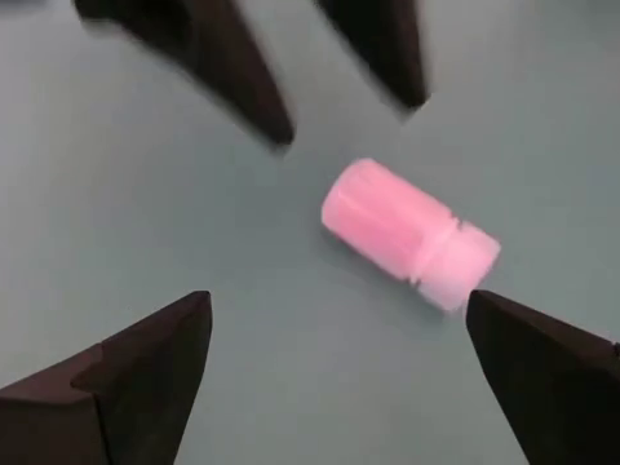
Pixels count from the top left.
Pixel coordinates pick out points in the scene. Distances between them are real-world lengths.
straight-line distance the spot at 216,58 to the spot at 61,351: 11.7 centimetres.
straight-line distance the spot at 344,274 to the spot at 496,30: 20.6 centimetres.
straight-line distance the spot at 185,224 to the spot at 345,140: 8.9 centimetres.
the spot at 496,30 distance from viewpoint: 27.0 centimetres.
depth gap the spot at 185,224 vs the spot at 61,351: 3.2 centimetres.
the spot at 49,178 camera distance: 18.5 centimetres.
